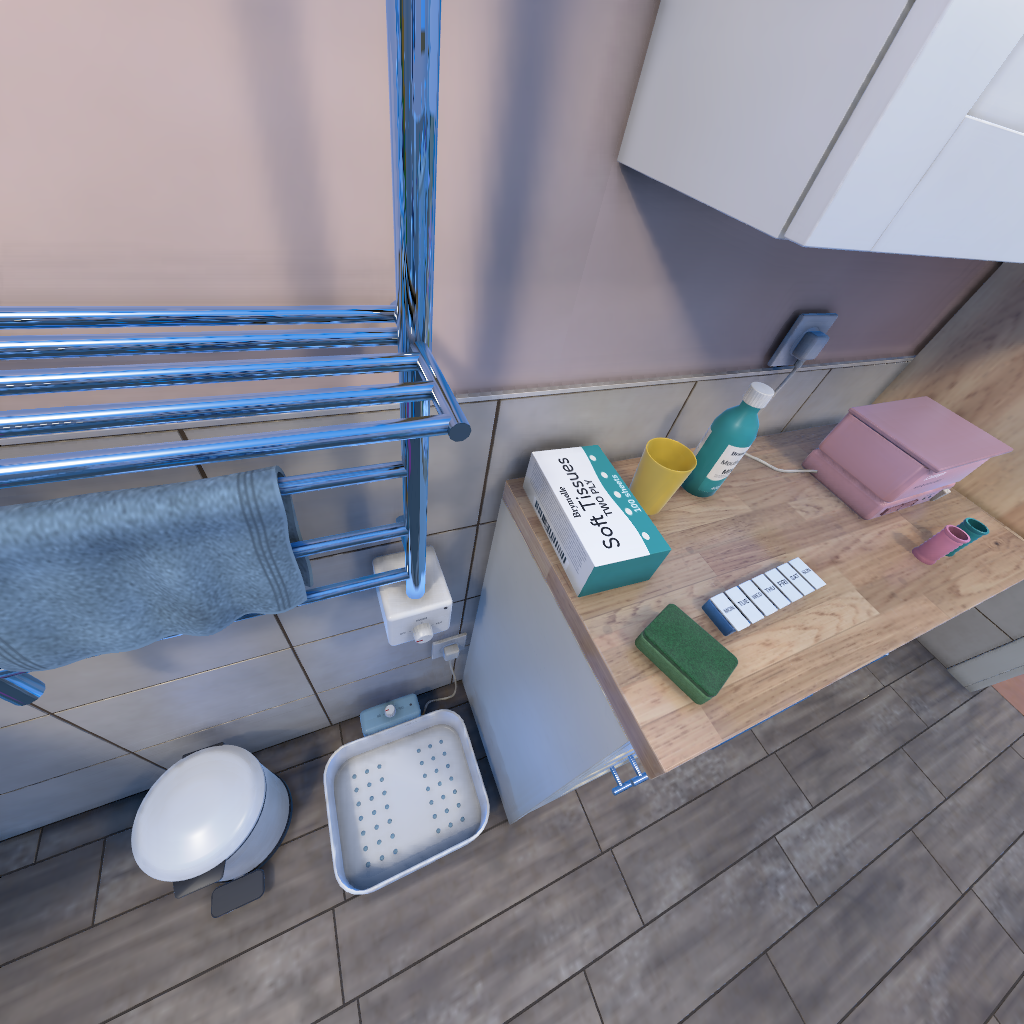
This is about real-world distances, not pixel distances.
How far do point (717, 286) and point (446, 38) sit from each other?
1.322 feet

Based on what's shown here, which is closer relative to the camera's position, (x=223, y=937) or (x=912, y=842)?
(x=223, y=937)

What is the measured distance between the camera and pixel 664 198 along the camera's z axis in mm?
432

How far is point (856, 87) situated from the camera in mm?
224

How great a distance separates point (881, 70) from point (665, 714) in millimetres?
501

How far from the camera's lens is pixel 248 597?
1.549 ft

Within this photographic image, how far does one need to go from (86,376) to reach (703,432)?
2.636ft

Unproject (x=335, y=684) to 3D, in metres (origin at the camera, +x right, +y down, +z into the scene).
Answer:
(-0.402, 0.393, 0.959)

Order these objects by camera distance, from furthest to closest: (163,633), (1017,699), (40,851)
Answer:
(1017,699)
(40,851)
(163,633)

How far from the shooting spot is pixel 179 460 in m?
0.222

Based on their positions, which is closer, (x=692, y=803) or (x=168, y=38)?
(x=168, y=38)

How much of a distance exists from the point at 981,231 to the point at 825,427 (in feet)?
2.305

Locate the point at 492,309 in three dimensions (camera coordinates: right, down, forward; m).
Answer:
(-0.021, -0.216, 0.448)

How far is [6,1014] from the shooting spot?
75.3 centimetres

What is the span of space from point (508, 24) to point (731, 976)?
1606 mm

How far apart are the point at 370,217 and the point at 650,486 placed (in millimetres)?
457

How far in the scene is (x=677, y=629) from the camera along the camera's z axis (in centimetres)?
48.5

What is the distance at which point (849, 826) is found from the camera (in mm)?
1186

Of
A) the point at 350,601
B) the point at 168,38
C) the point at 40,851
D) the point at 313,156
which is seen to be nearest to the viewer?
the point at 168,38

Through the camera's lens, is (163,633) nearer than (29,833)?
Yes

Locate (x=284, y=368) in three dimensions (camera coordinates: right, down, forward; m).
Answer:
(-0.155, -0.098, 0.287)

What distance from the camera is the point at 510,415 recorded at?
559 mm

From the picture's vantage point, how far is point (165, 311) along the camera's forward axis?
0.306m
